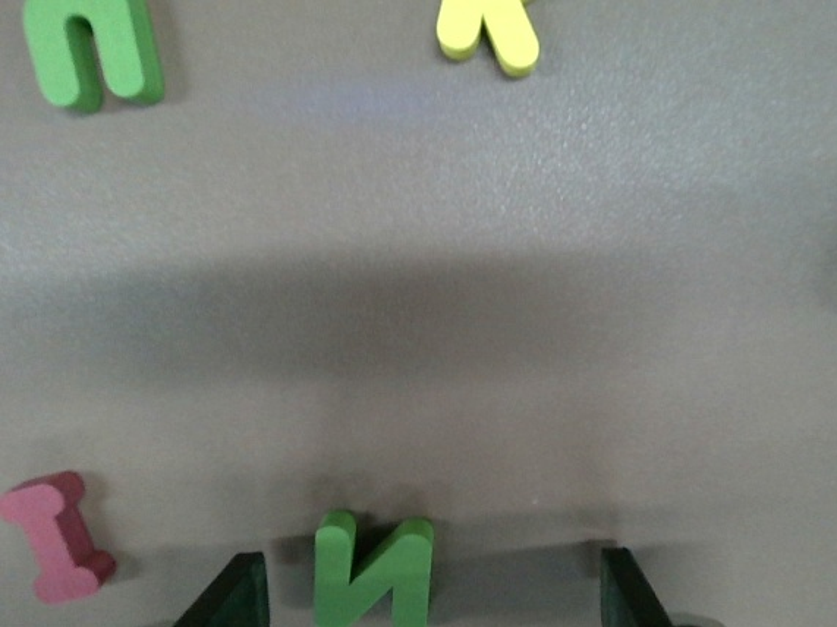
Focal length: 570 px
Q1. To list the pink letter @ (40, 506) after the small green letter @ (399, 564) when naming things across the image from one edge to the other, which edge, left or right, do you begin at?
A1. Right.

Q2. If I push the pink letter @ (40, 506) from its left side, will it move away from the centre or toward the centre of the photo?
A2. Toward the centre.

